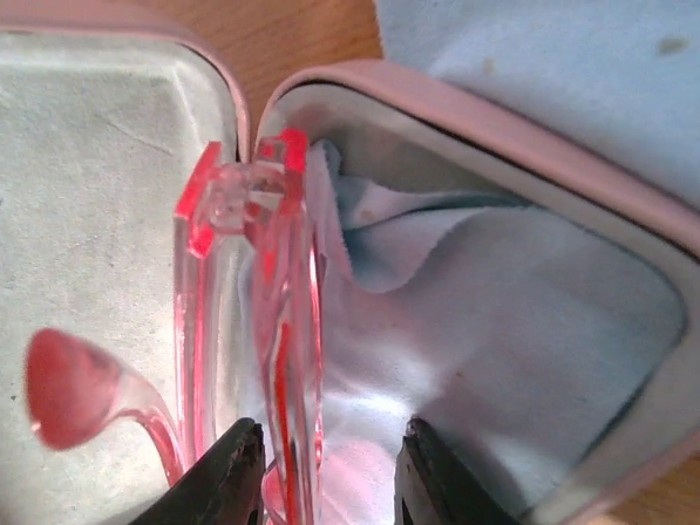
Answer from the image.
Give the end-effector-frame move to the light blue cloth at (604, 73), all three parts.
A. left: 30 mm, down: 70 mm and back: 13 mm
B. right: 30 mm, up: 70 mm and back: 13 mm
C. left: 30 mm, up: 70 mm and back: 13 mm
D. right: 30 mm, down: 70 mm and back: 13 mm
B

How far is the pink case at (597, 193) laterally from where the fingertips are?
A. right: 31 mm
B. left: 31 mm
A

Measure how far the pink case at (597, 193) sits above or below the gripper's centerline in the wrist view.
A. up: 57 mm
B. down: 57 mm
A

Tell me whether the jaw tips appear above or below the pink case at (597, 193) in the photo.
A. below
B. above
A

